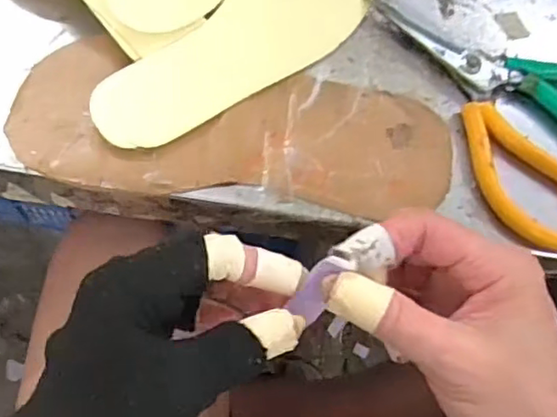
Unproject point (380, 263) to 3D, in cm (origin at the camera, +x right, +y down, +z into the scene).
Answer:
(4.1, 2.3, 25.4)

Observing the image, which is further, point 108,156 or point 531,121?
point 531,121

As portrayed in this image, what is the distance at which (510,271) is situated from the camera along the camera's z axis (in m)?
0.245

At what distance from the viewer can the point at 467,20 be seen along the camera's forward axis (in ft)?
1.304

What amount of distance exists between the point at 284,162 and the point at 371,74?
8.1cm

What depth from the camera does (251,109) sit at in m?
0.357

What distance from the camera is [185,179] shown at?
0.335 meters

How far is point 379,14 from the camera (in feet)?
1.274

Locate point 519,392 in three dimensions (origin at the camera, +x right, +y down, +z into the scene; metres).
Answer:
(0.087, 0.068, 0.231)

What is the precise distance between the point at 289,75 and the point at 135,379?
221mm

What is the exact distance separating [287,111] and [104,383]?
206mm

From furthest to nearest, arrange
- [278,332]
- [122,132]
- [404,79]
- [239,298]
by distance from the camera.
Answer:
[404,79]
[122,132]
[239,298]
[278,332]

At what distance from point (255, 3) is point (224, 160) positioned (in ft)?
0.326

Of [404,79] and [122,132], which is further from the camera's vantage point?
[404,79]

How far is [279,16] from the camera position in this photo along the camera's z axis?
37.2cm

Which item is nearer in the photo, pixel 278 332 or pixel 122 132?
pixel 278 332

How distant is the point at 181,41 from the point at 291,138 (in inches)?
3.41

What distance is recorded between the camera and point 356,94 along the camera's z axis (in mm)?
366

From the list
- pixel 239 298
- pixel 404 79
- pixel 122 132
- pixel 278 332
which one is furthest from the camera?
pixel 404 79

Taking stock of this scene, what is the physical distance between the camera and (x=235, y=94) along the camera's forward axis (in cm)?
35.7

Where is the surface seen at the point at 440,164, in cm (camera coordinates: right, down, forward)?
(9.0, -2.4, 35.8)

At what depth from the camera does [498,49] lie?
1.291 feet
